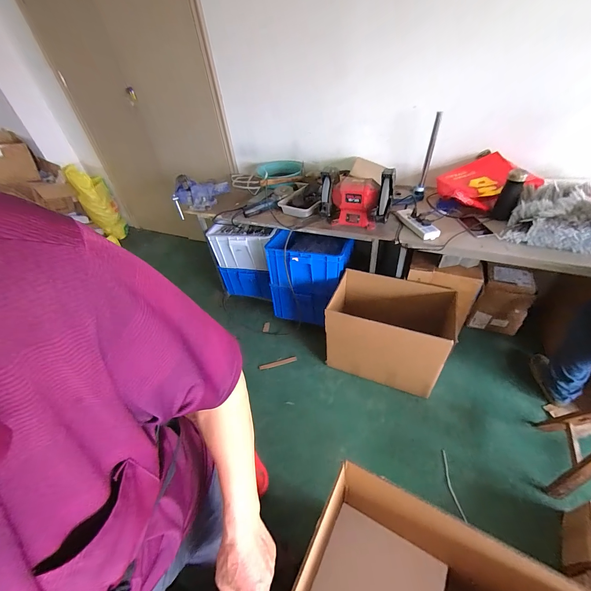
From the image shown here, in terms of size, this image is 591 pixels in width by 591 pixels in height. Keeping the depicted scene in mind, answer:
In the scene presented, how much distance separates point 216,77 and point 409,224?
3.764 feet

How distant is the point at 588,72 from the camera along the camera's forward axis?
0.904 meters

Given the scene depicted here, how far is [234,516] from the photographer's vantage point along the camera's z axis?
1.307 ft

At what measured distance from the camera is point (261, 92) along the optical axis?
1.167 metres

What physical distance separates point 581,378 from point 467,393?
0.400 meters

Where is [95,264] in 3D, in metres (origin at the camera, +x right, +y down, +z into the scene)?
(-0.116, -0.018, 0.159)

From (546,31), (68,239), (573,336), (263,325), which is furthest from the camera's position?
(263,325)

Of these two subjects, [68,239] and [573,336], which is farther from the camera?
[573,336]

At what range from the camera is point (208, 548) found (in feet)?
1.673

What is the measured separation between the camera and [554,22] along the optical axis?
783 mm

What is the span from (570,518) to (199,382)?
134.0 cm

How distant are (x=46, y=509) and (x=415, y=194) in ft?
5.001

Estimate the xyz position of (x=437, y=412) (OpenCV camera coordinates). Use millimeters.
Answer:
(631, 519, 1212)

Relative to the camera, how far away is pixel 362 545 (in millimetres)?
863

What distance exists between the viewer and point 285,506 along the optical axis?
97.4 centimetres

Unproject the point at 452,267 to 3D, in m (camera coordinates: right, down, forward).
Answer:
(0.682, -0.125, 1.188)

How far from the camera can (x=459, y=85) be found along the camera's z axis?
39.87 inches

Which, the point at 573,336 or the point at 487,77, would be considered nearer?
the point at 487,77

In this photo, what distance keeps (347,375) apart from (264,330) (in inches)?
21.70

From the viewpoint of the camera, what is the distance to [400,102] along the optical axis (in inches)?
44.94

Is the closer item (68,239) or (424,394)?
(68,239)

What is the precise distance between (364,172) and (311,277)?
60.1cm

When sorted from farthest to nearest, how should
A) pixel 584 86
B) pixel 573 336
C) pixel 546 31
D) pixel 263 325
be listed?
pixel 263 325
pixel 573 336
pixel 584 86
pixel 546 31
